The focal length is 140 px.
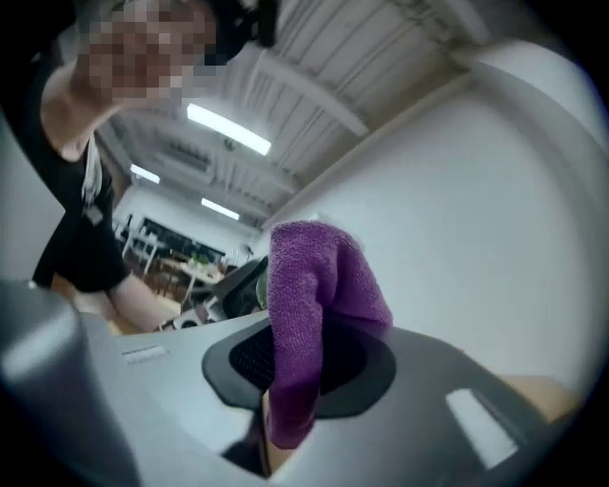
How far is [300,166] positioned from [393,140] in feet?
5.231

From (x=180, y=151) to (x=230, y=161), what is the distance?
1.407 m

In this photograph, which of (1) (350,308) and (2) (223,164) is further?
(2) (223,164)

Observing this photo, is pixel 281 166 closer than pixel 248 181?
Yes

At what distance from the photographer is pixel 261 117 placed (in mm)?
1590

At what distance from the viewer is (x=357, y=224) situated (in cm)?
114.7

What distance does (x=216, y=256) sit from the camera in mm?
3560

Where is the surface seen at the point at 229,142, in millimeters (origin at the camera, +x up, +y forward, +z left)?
(1262, 1562, 952)

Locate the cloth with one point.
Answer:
[309, 299]

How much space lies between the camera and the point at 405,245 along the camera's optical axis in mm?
730

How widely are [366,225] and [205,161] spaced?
138.85 inches

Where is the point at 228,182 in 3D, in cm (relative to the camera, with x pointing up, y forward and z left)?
(139.8, 322.0, 183.0)

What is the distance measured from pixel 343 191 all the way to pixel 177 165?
3.628m

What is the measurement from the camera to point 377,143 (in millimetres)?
1219

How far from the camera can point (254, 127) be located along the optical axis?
1769 millimetres

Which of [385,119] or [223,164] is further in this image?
[223,164]

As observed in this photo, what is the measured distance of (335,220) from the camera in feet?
4.714

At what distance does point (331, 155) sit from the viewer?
182.2cm
